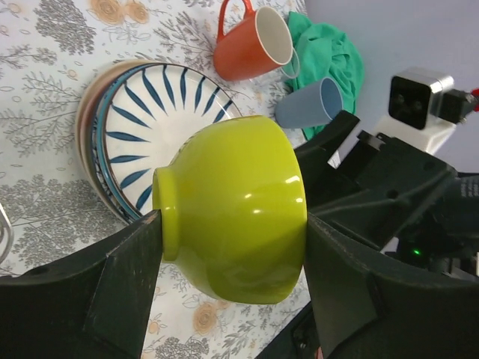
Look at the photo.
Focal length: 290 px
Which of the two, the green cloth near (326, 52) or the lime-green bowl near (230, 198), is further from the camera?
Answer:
The green cloth.
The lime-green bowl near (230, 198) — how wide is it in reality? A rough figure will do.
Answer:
7 centimeters.
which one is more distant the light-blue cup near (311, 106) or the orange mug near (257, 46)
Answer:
The light-blue cup.
